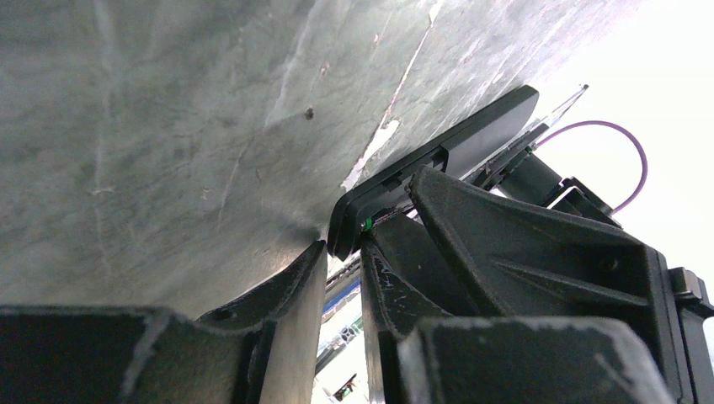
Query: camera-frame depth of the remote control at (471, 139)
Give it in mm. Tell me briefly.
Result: The camera is 172 mm from the remote control at (471, 139).
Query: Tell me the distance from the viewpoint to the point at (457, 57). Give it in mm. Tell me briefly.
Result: The camera is 110 mm from the point at (457, 57).
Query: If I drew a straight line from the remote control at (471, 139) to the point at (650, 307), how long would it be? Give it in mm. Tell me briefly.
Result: Looks like 95 mm.
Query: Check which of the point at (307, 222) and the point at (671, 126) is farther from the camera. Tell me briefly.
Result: I'd go with the point at (671, 126).
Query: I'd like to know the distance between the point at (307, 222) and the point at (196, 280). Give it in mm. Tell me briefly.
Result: I'd say 40 mm.
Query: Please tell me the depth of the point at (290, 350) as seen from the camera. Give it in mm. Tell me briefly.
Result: Depth: 81 mm.
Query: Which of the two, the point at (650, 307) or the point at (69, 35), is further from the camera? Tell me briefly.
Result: the point at (650, 307)
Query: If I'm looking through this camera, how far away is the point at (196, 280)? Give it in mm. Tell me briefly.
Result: About 96 mm.
